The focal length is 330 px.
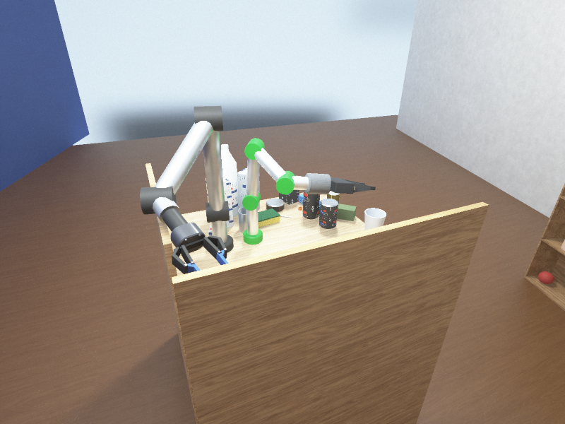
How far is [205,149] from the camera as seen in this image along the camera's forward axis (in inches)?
39.77

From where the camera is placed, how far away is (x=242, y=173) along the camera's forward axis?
142.0cm

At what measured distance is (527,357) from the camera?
1.665 metres

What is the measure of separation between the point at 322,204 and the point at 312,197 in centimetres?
7.2

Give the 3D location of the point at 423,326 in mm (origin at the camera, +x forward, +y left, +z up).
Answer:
(1045, -443, -359)

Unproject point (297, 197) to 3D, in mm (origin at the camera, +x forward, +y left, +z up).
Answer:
(1597, -73, 70)

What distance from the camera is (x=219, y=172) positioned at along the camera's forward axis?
1067 millimetres

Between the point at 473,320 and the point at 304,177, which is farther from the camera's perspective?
the point at 473,320

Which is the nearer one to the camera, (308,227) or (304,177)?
(304,177)

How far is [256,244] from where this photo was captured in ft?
4.189

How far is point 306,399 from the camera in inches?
37.48

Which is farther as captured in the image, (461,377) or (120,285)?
(120,285)

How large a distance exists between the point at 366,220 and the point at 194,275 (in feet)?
2.722

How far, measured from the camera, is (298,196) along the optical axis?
1.598 metres

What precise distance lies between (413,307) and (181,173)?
2.507 feet

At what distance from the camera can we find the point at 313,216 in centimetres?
144.4

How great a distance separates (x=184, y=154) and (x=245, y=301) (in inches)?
17.47
